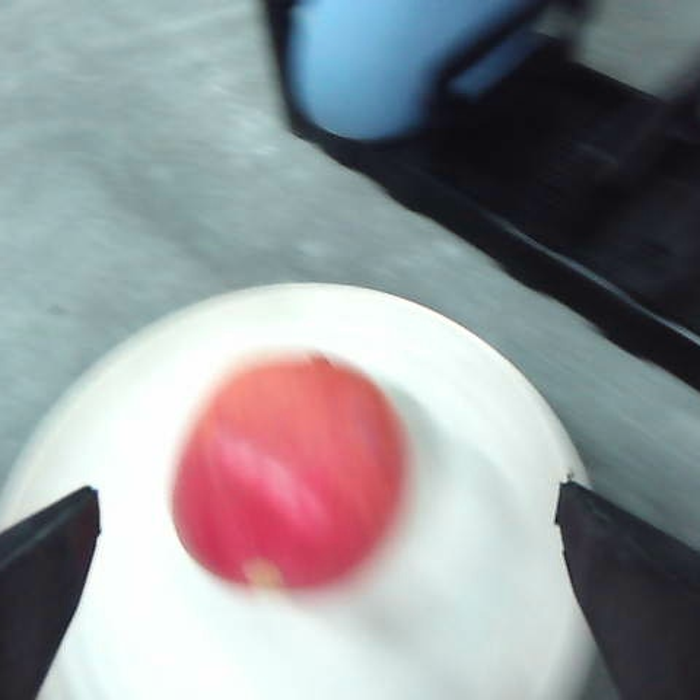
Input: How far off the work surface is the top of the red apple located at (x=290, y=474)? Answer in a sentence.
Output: Its top is 69mm up.
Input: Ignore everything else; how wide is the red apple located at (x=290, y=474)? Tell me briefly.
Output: Around 69mm across.
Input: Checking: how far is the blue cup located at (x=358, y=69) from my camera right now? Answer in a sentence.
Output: The depth is 239mm.
